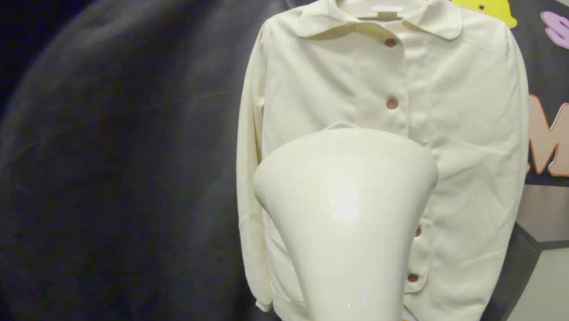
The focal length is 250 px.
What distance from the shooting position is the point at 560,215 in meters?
0.232

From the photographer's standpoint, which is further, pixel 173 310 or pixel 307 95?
pixel 173 310

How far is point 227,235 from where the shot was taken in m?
0.548

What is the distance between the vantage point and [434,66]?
26.7 centimetres

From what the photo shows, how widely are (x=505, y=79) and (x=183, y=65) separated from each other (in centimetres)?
60.9

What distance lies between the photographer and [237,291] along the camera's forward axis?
1.768 feet

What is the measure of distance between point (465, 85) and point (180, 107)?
52.5 cm

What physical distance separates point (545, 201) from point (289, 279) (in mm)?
527

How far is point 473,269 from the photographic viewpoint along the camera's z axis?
23.7cm

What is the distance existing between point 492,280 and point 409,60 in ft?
1.202

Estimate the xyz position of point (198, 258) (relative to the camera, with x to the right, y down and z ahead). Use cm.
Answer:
(-20.5, 22.7, 50.6)

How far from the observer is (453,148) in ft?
0.856

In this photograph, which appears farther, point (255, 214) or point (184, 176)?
point (184, 176)

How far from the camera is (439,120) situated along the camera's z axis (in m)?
0.268

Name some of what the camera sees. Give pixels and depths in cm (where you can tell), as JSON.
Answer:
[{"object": "dark cloth wall", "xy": [117, 161]}, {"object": "steamer", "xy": [348, 253]}, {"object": "pale hanger", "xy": [383, 1]}, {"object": "shirt", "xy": [459, 129], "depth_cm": 25.7}]

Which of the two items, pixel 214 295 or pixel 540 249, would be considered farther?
pixel 214 295

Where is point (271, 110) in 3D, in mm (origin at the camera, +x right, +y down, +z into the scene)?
(-21, -79, 351)

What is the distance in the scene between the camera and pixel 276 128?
346mm
